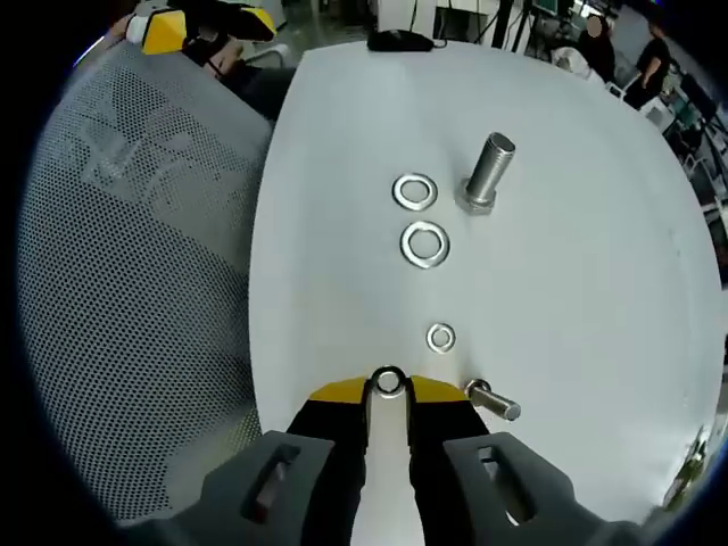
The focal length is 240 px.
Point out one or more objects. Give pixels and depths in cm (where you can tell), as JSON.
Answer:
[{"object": "small washer", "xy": [388, 380], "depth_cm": 12.8}, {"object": "upright threaded stud", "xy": [487, 171], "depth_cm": 13.7}, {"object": "white table", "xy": [592, 297]}]

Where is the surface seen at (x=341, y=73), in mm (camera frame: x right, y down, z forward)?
(-53, -287, 259)

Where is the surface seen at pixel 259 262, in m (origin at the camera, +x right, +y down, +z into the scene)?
(-0.095, -0.008, 0.178)

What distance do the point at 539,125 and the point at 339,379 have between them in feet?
1.158

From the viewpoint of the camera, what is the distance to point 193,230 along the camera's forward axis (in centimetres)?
15.4

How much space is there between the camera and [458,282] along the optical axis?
162mm

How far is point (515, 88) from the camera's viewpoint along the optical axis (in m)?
0.241

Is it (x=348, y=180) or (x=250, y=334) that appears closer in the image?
(x=250, y=334)

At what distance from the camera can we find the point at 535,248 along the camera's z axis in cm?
16.6

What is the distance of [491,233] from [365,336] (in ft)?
0.400

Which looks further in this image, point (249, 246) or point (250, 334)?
point (249, 246)

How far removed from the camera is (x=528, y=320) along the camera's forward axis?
0.494ft

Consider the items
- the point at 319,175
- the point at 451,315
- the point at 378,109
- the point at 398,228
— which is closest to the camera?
the point at 451,315

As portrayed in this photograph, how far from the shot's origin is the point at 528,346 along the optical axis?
0.145 metres

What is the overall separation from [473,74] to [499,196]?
0.244m

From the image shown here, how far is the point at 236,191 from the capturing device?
0.199 m

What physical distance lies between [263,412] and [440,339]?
14.1 cm

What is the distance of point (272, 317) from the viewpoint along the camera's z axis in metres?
0.164
